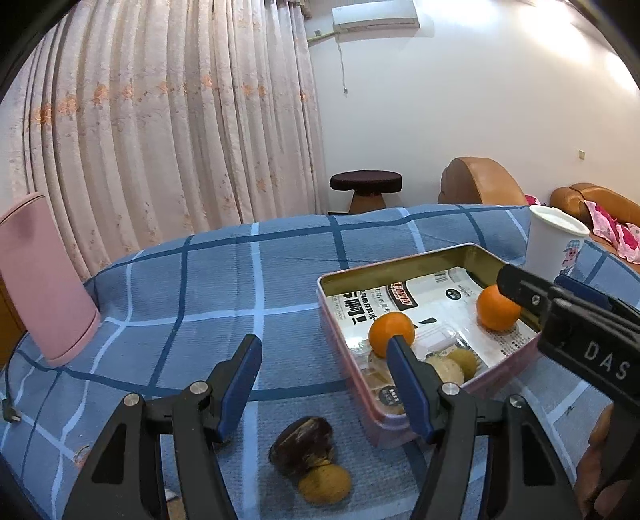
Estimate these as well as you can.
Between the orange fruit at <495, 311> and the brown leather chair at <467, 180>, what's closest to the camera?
The orange fruit.
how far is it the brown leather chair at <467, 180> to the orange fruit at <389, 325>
129.5 cm.
